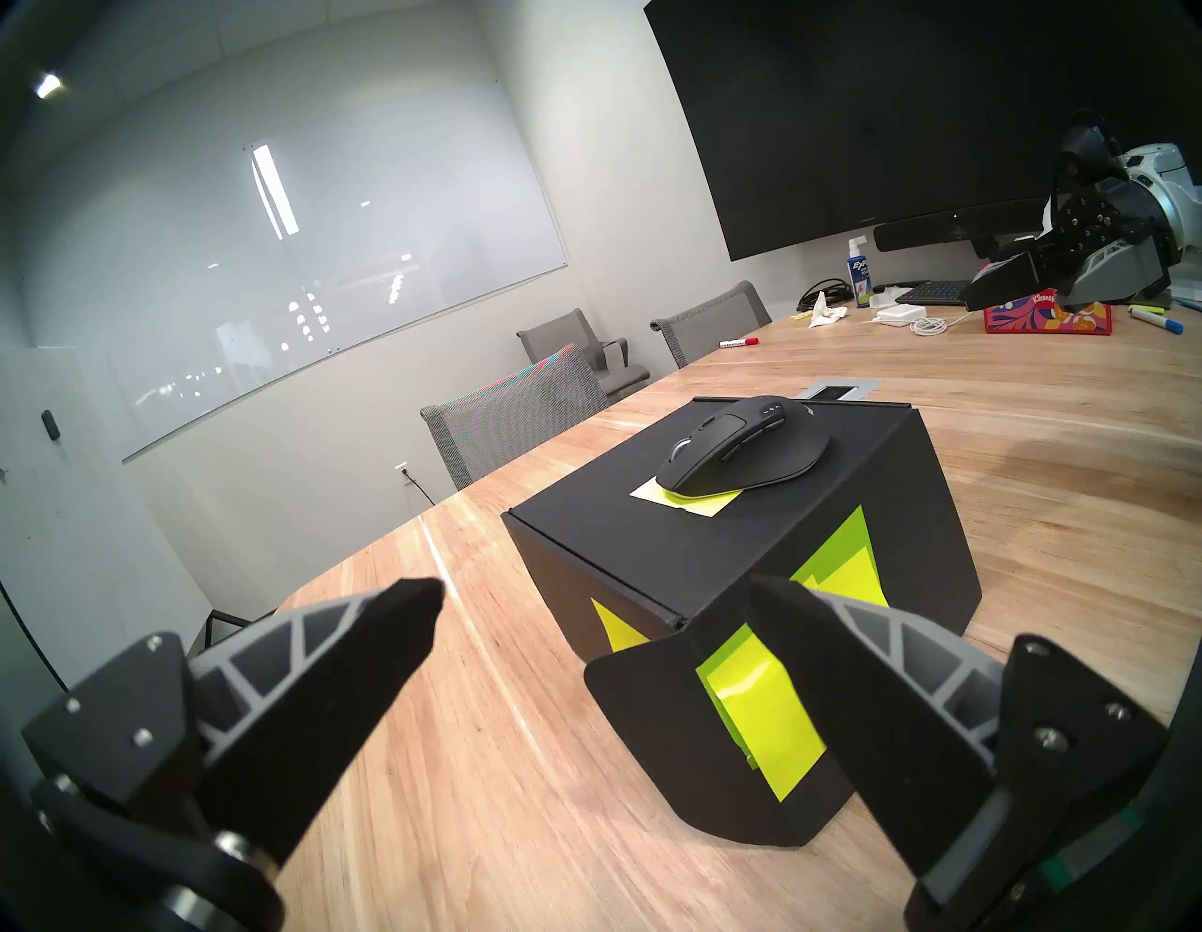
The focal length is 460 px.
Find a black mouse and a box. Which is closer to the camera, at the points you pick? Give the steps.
Black mouse: pixel (766, 438), depth: about 27.2 cm
Box: pixel (640, 580), depth: about 22.2 cm
Comparison: 22.2 < 27.2
Answer: box
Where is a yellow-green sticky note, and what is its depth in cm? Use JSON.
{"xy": [707, 506], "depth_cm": 26.0}
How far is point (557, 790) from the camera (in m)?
0.29
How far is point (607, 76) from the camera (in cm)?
177.3
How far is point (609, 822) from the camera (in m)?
0.26
